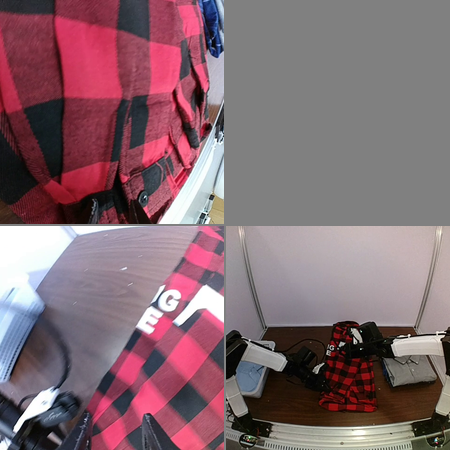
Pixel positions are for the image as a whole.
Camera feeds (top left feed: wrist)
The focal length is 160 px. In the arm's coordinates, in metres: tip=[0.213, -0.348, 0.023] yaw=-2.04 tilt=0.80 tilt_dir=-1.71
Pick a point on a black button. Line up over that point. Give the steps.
Black button: pixel (143, 198)
Where the gripper would land: (110, 204)
Gap right in the image ≈ 0.027 m
Gap up in the image ≈ -0.007 m, after correcting for the viewing angle (in raw pixels, the point is above the landing spot)
Image right, in the arm's axes = (cos(yaw), sin(yaw)) = (cos(-2.04), sin(-2.04)) = (-0.452, -0.892)
Image up, in the arm's axes = (-sin(yaw), cos(yaw)) = (0.892, -0.452)
Move = gap right × image right + gap up × image up = 0.027 × (-0.452, -0.892) + (-0.007) × (0.892, -0.452) = (-0.018, -0.021) m
Target = tip + move = (0.213, -0.348) + (-0.018, -0.021) = (0.195, -0.369) m
Distance to move = √((-0.018)² + (-0.021)²) = 0.028 m
Already lined up (within 0.02 m)? 0.028 ≥ 0.02, so no
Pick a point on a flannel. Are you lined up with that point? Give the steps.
Flannel: pixel (88, 97)
Where the gripper would land: (110, 204)
Gap right in the image ≈ -0.012 m
Gap up in the image ≈ 0.067 m
Image right, in the arm's axes = (cos(yaw), sin(yaw)) = (cos(-2.04), sin(-2.04)) = (-0.452, -0.892)
Image up, in the arm's axes = (-sin(yaw), cos(yaw)) = (0.892, -0.452)
Move = gap right × image right + gap up × image up = -0.012 × (-0.452, -0.892) + 0.067 × (0.892, -0.452) = (0.065, -0.020) m
Target = tip + move = (0.213, -0.348) + (0.065, -0.020) = (0.278, -0.368) m
Distance to move = √(0.065² + (-0.020)²) = 0.068 m
Lined up (within 0.02 m)? 0.068 ≥ 0.02, so no
